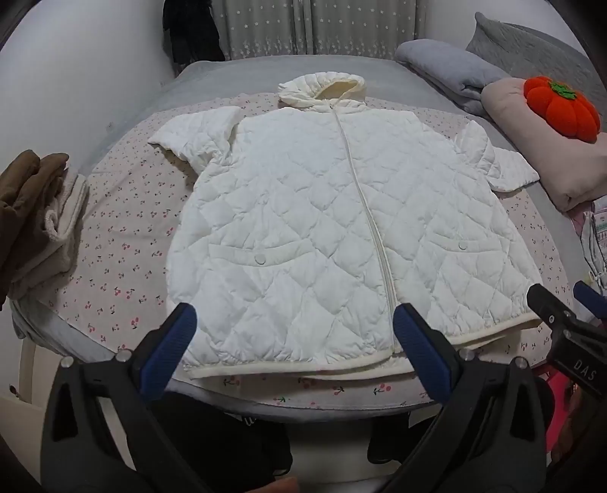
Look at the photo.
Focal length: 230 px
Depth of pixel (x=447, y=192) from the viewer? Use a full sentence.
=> Relative to the camera, pixel (x=447, y=192) sits at a depth of 281 millimeters.
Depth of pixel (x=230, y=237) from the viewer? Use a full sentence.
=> Relative to the camera, pixel (x=230, y=237) sits at a depth of 244 millimeters.
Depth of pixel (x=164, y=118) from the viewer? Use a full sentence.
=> Relative to the camera, pixel (x=164, y=118) sits at a depth of 600 millimeters.
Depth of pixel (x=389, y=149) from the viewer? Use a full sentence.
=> Relative to the camera, pixel (x=389, y=149) sits at a depth of 359 millimeters.
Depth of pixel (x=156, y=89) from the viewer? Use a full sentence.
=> Relative to the camera, pixel (x=156, y=89) sits at a depth of 1490 millimeters.
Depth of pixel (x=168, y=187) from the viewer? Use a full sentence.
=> Relative to the camera, pixel (x=168, y=187) sits at a depth of 374 millimeters.
